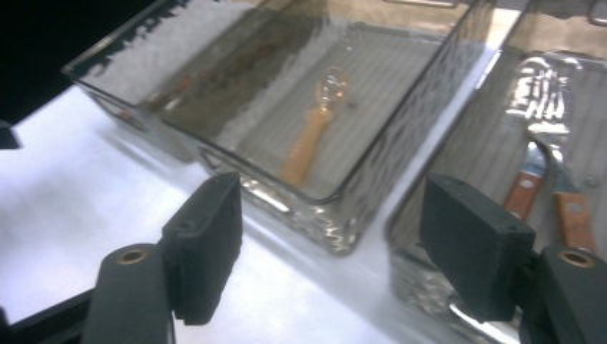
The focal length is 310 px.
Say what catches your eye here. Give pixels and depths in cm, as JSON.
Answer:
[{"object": "wooden spoon", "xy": [309, 144], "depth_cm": 26.4}]

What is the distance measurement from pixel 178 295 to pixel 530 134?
10.37 inches

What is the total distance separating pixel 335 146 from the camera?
26.8 cm

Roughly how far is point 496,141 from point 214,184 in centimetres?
22.7

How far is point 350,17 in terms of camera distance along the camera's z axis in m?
0.371

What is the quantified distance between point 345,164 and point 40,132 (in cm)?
40.5

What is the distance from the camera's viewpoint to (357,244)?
21.5cm

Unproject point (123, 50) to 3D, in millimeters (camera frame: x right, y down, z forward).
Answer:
(-204, -139, 352)

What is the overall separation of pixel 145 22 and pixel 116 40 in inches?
1.61

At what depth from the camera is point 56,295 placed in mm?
249

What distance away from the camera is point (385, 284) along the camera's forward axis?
0.643ft

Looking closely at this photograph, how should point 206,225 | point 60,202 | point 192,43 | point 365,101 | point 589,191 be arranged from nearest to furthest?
1. point 206,225
2. point 589,191
3. point 365,101
4. point 60,202
5. point 192,43

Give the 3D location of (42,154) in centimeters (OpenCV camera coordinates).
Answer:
(-31.3, -2.3, 37.1)

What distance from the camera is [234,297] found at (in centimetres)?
21.4

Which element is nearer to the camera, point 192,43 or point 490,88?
point 490,88

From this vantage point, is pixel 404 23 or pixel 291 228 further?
pixel 404 23

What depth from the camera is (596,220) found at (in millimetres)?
187

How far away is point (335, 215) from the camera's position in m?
0.167
